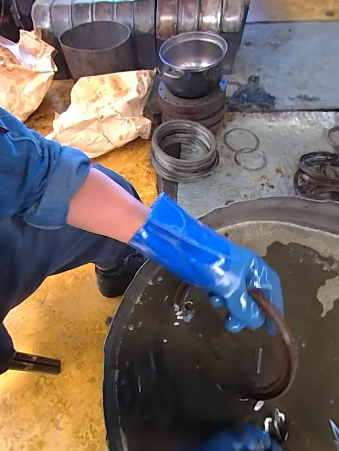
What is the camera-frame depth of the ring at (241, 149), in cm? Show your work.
Edges: (223, 140), (259, 140)
Physical size parallel to the image plane ≈ 14.2 cm
Size in the image = 259 - 223 = 36 px
Focal length ≈ 280 px
Depth = focal length * physical size / size in the image = 280 * 14.2 / 36 = 110.4 cm
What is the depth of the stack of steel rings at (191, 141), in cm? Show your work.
Edges: (150, 152), (218, 152)
Physical size parallel to the image plane ≈ 24.3 cm
Size in the image = 218 - 150 = 68 px
Depth = focal length * physical size / size in the image = 280 * 24.3 / 68 = 100.1 cm
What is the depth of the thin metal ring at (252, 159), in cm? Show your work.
Edges: (233, 159), (267, 159)
Physical size parallel to the image plane ≈ 12.4 cm
Size in the image = 267 - 233 = 34 px
Depth = focal length * physical size / size in the image = 280 * 12.4 / 34 = 102.1 cm
